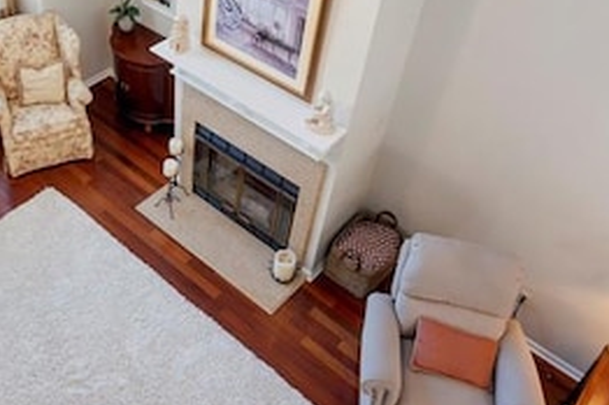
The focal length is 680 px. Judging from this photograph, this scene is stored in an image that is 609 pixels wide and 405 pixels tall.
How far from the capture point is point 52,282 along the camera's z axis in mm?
4283

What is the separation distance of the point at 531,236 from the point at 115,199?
2.74m

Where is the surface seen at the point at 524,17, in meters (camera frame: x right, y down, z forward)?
(1.04, -0.91, 3.47)

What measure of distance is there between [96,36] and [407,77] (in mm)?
2873

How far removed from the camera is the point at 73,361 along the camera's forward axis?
396cm

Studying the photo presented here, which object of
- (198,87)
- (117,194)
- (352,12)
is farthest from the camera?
(117,194)

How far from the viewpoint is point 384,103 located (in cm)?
407

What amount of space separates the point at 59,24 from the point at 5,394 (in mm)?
2650

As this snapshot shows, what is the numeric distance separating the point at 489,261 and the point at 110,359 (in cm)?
221

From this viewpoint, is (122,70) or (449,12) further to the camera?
(122,70)

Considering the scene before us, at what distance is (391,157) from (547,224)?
94 cm

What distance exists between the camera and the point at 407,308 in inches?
157

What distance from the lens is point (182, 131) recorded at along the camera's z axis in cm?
464

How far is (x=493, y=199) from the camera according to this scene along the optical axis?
13.7ft

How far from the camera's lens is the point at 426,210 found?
4538 mm

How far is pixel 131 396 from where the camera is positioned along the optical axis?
389 cm

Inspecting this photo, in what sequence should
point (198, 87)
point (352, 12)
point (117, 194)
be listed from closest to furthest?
point (352, 12)
point (198, 87)
point (117, 194)

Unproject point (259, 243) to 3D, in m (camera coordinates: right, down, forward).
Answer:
(-0.34, 0.27, 4.79)

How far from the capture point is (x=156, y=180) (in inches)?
200

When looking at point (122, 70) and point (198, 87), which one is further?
point (122, 70)

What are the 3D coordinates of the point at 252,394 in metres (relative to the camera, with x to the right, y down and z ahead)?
(-0.33, 1.09, 4.04)

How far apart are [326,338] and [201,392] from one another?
0.87m
